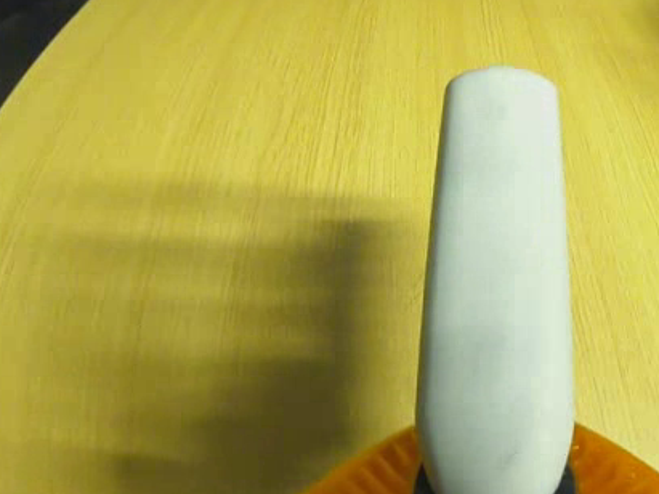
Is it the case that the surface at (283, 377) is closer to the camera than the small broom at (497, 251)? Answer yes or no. no
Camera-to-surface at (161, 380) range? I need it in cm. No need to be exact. 27 centimeters
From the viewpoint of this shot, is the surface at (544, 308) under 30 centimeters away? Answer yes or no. yes
